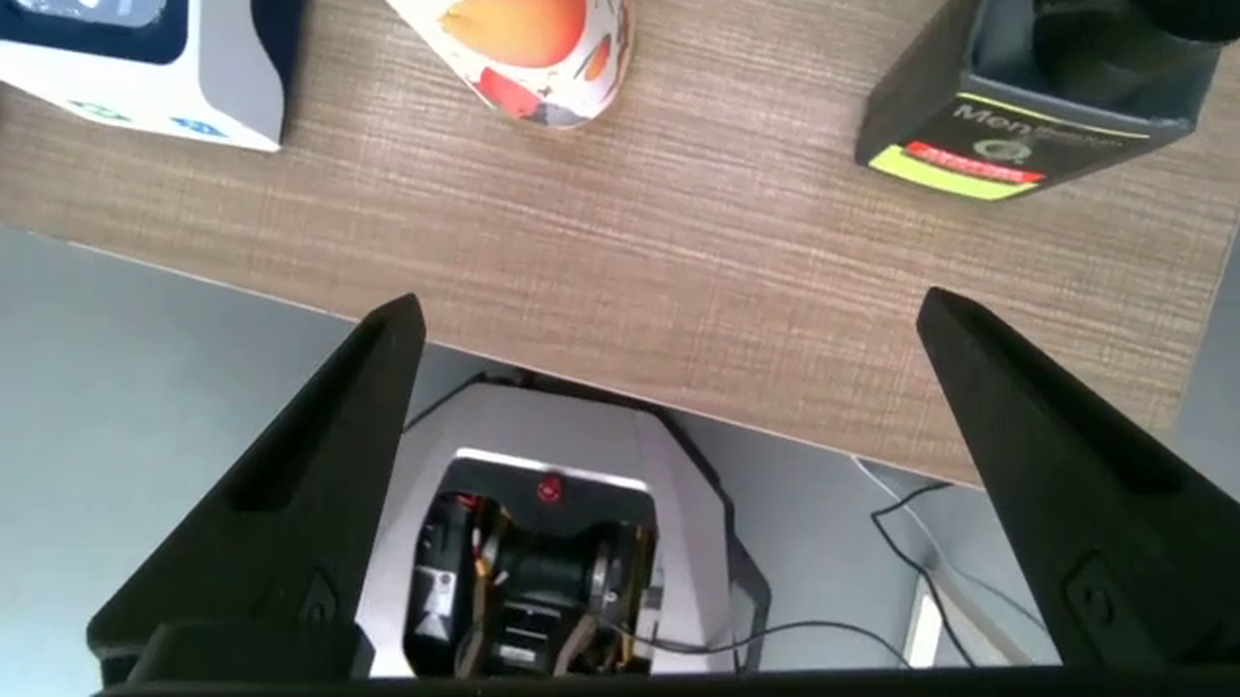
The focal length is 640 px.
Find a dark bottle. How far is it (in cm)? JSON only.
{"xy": [1025, 97], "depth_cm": 16.3}
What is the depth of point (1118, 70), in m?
0.15
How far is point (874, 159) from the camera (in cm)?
24.3
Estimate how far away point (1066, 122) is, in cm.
16.7
